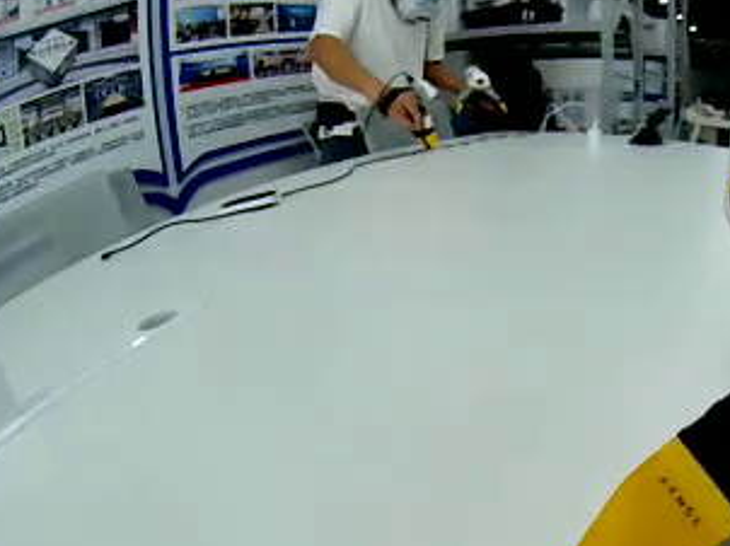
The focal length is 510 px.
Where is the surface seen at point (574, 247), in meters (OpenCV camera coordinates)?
(0.182, -0.027, 0.429)

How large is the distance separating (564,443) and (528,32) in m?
2.40

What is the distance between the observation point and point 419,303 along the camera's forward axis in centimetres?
36.1

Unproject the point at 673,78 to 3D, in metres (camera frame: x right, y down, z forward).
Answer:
(1.938, -1.474, 2.906)

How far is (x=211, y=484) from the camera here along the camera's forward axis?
21.6 centimetres

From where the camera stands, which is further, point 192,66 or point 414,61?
point 192,66

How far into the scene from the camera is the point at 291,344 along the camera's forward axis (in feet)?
1.11

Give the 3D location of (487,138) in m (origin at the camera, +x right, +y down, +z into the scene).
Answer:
(0.325, -0.393, 1.417)

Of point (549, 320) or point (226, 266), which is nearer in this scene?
point (549, 320)

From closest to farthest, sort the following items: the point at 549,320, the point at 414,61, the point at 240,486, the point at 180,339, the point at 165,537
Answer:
the point at 165,537
the point at 240,486
the point at 549,320
the point at 180,339
the point at 414,61

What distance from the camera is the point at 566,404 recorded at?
21.8cm

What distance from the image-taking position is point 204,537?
0.608 ft

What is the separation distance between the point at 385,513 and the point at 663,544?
0.373 ft

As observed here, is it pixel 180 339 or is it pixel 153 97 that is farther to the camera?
pixel 153 97

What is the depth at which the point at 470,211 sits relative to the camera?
59.4cm

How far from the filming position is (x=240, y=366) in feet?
1.06

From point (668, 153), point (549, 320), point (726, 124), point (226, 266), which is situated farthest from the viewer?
point (726, 124)

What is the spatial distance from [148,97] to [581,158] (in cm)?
183.0

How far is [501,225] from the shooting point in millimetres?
517

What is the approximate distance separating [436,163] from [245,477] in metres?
0.90

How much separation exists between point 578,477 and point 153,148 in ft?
7.44

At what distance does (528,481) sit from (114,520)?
7.58 inches

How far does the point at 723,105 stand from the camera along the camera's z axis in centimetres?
441.0
